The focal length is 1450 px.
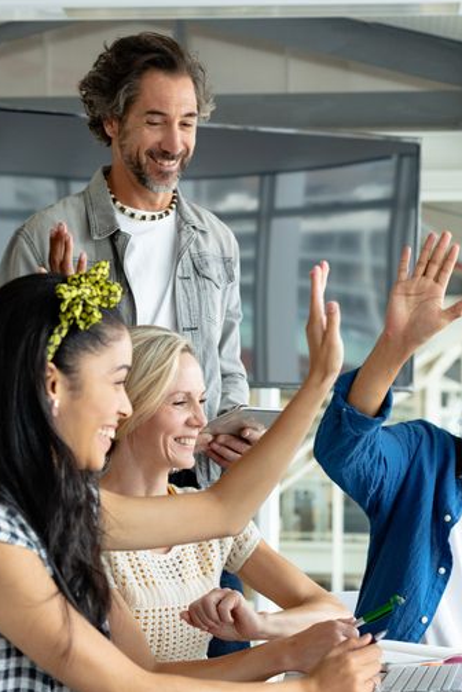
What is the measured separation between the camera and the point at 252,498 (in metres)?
2.01

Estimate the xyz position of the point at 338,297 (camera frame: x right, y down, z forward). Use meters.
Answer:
(0.38, -0.17, 5.08)

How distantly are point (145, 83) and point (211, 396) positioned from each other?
677 millimetres

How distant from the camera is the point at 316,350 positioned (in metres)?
1.96

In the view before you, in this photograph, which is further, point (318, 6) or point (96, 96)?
point (318, 6)

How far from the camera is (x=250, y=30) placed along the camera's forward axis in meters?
5.76

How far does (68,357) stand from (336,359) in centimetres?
45

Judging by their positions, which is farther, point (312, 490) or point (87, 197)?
point (312, 490)

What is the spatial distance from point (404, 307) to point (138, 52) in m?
1.04

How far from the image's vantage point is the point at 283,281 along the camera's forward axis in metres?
5.03

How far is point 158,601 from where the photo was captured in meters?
2.23

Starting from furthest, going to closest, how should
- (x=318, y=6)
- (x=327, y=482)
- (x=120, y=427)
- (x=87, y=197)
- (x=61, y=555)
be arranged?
1. (x=327, y=482)
2. (x=318, y=6)
3. (x=87, y=197)
4. (x=120, y=427)
5. (x=61, y=555)

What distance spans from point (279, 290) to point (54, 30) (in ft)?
5.14

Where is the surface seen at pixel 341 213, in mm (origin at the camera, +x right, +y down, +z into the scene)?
(386, -460, 5096)

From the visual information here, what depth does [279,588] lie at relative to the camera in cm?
248

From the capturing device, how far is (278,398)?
219 inches

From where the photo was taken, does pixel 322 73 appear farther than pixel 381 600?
Yes

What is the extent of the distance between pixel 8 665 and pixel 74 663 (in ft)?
0.27

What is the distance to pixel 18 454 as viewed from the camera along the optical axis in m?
1.55

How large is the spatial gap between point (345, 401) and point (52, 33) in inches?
143

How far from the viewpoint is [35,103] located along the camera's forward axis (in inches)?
227

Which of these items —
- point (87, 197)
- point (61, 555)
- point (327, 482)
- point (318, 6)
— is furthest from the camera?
point (327, 482)

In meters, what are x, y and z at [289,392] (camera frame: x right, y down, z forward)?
(0.22, 0.18, 5.58)
